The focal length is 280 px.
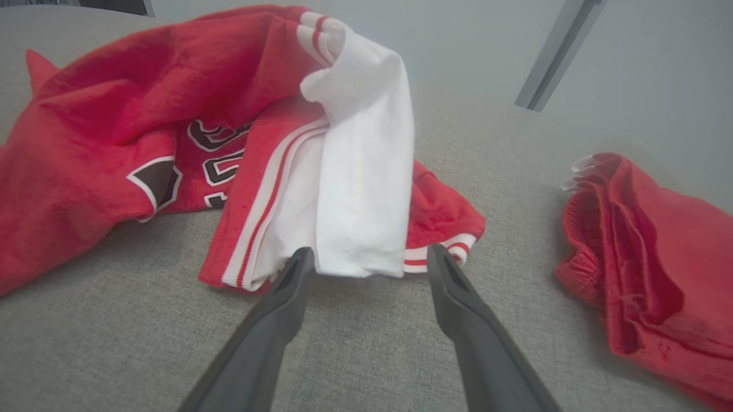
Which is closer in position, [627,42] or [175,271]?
[175,271]

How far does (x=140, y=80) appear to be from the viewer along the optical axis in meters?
0.150

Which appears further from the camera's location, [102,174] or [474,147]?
[474,147]

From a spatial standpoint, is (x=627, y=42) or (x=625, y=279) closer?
(x=625, y=279)

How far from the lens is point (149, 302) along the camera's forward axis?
0.455 ft

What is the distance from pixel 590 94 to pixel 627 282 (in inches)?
25.78

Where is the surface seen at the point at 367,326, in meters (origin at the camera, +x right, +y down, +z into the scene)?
(0.001, 0.050, 0.144)

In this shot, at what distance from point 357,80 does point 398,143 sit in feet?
0.111

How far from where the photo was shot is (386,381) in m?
0.132

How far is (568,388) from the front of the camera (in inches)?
5.49

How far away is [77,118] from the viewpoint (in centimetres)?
13.9

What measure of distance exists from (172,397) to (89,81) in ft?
0.566

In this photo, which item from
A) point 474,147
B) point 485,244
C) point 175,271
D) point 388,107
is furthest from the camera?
point 474,147

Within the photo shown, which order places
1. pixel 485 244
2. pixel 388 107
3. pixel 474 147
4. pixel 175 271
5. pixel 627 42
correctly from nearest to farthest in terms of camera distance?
pixel 388 107 → pixel 175 271 → pixel 485 244 → pixel 474 147 → pixel 627 42

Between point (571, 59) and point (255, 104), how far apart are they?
0.690m

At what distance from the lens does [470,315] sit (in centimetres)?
7.7

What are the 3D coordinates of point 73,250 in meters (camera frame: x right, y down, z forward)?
(-0.141, 0.010, 0.131)

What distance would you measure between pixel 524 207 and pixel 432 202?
0.339 ft

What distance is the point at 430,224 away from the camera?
155 millimetres

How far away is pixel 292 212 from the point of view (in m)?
0.119

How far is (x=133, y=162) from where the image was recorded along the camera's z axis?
14.3cm

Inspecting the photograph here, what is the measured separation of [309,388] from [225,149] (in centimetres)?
14.7

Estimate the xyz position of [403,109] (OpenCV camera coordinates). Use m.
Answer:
(0.017, -0.053, 0.123)
